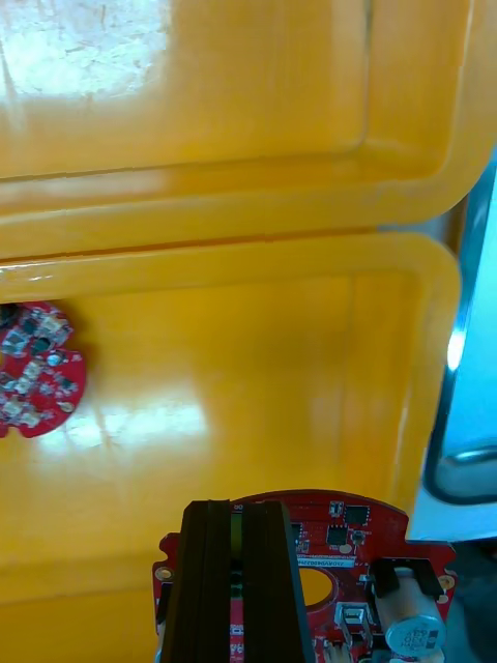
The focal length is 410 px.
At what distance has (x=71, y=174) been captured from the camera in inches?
7.27

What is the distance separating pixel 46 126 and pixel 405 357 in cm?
18.4

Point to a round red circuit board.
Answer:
(330, 538)

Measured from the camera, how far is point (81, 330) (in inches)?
8.61

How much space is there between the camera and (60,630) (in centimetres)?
29.6

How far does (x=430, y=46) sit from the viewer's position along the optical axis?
134 mm

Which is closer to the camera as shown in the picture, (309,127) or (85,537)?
(309,127)

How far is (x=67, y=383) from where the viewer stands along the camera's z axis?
214 mm

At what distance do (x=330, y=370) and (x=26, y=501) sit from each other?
8.58 inches

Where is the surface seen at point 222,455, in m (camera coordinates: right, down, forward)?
(-0.011, 0.087, 0.264)

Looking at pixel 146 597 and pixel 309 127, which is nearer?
pixel 309 127

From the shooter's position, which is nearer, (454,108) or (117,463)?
(454,108)

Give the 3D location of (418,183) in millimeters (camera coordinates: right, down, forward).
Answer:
(60, -46, 135)

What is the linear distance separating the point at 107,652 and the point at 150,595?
0.142 ft

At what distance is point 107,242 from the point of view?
0.445 feet

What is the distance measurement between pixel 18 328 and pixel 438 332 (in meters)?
0.20

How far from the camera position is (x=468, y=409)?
26.2cm

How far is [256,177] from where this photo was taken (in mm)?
155
